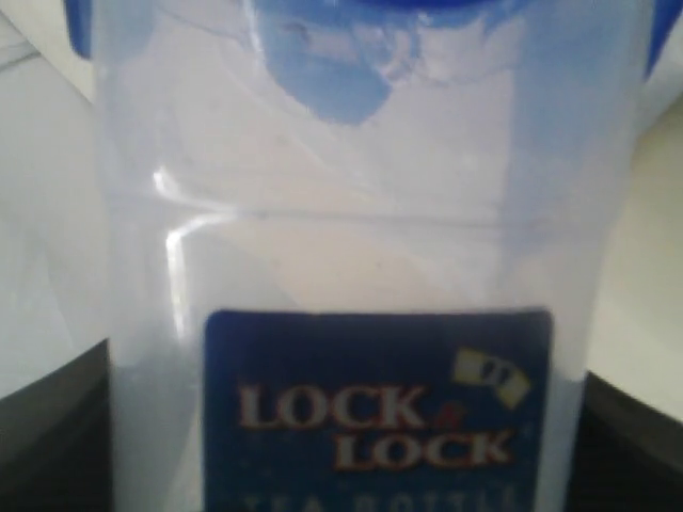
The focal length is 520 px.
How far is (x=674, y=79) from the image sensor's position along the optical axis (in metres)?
0.140

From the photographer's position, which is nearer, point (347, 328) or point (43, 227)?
point (347, 328)

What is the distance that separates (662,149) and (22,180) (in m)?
0.500

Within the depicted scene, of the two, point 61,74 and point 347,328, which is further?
point 61,74

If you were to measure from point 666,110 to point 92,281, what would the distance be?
1.423 feet

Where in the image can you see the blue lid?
[352,44]

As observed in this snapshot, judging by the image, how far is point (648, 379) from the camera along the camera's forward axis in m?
0.221

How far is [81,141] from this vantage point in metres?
0.512

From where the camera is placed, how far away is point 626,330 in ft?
0.694

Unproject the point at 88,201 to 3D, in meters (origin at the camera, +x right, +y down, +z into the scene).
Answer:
(-0.230, -0.029, 0.484)

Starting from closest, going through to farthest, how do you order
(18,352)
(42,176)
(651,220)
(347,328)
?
(347,328) < (651,220) < (18,352) < (42,176)

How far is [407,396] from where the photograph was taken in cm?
7.6

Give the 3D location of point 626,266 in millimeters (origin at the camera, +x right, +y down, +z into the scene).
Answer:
(104, 12, 191)

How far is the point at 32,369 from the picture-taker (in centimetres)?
40.8

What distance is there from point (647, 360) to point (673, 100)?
0.118 metres

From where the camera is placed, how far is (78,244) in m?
0.462

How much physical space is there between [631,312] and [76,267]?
1.374 feet

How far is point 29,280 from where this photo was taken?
439 millimetres

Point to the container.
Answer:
(363, 245)
